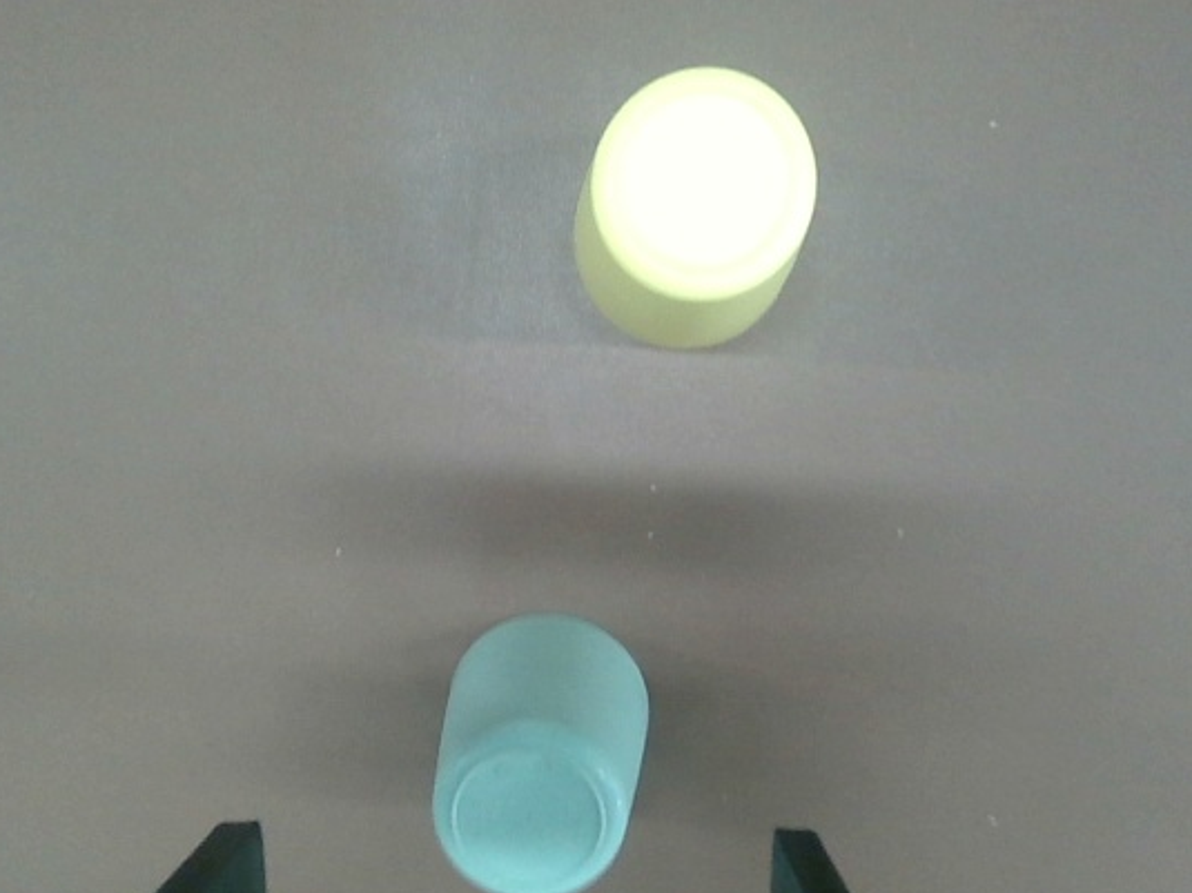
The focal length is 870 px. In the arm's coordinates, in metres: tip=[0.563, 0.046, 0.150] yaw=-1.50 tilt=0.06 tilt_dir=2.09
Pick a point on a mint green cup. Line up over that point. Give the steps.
Mint green cup: at (535, 767)
Where the gripper would land: (562, 683)
Offset right in the image ~ -0.006 m
Offset up in the image ~ -0.016 m
Image right, in the arm's axes = (cos(yaw), sin(yaw)) = (cos(-1.50), sin(-1.50)) = (0.071, -0.997)
Image up, in the arm's axes = (-sin(yaw), cos(yaw)) = (0.997, 0.071)
Move = offset right * image right + offset up * image up = -0.006 * (0.071, -0.997) + (-0.016) * (0.997, 0.071) = (-0.016, 0.005) m
Target = tip + move = (0.563, 0.046) + (-0.016, 0.005) = (0.547, 0.051) m
Distance to move = sqrt((-0.016)**2 + 0.005**2) = 0.017 m
Lined up already (within 0.02 m)? 0.017 < 0.02, so yes
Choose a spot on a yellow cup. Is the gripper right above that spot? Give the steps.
Yellow cup: at (694, 203)
Where the gripper would land: (562, 683)
Offset right in the image ~ 0.036 m
Offset up in the image ~ 0.133 m
Image right, in the arm's axes = (cos(yaw), sin(yaw)) = (cos(-1.50), sin(-1.50)) = (0.071, -0.997)
Image up, in the arm's axes = (-sin(yaw), cos(yaw)) = (0.997, 0.071)
Move = offset right * image right + offset up * image up = 0.036 * (0.071, -0.997) + 0.133 * (0.997, 0.071) = (0.135, -0.026) m
Target = tip + move = (0.563, 0.046) + (0.135, -0.026) = (0.698, 0.020) m
Distance to move = sqrt(0.135**2 + (-0.026)**2) = 0.137 m
Lined up (within 0.02 m)? 0.137 >= 0.02, so no
